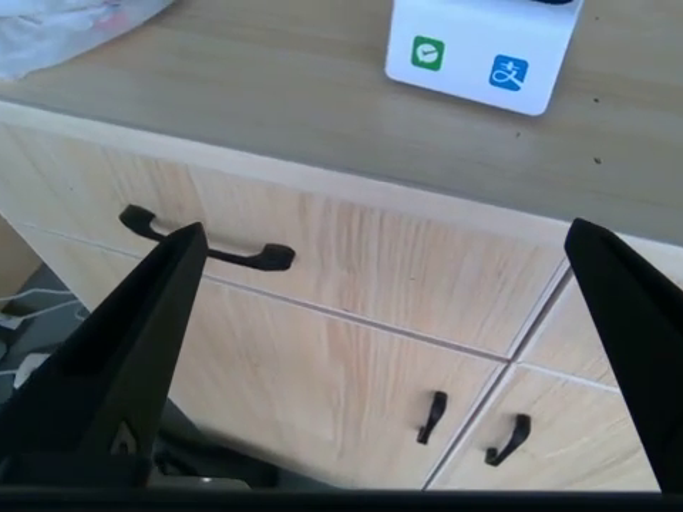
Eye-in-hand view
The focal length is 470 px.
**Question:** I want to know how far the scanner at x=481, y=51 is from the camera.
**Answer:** 239 millimetres

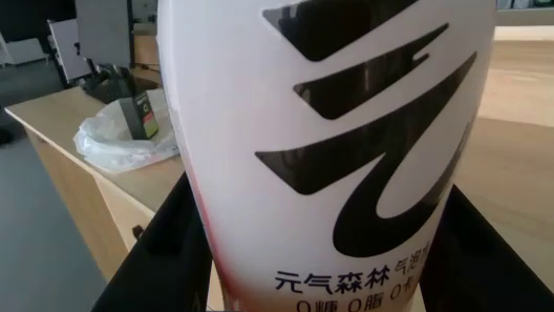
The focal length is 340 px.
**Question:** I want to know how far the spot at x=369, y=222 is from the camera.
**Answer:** 66 millimetres

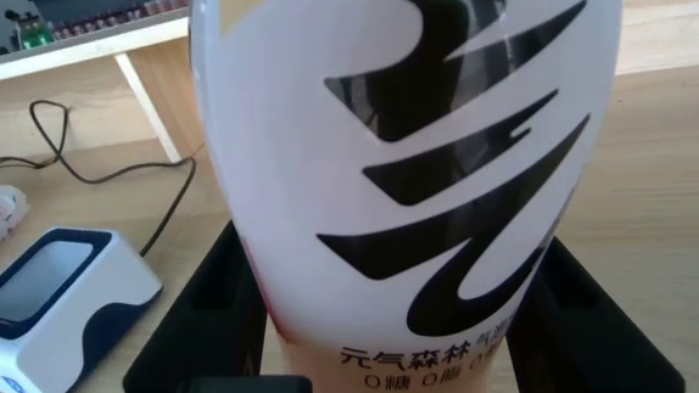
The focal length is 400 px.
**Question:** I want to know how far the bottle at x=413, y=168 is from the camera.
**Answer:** 57 millimetres

